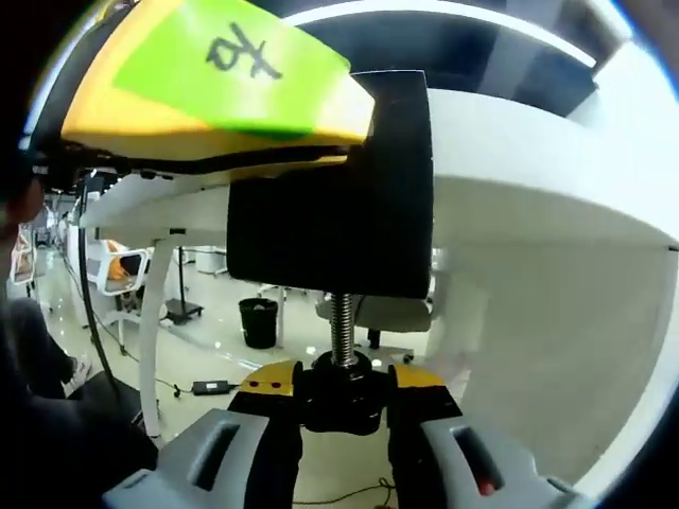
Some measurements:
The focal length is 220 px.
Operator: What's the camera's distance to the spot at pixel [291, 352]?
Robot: approximately 128.9 centimeters
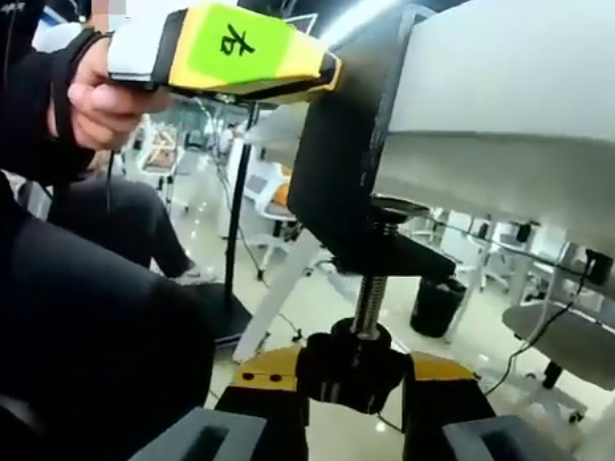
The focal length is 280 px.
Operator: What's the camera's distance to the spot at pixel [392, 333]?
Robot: approximately 128.8 centimeters
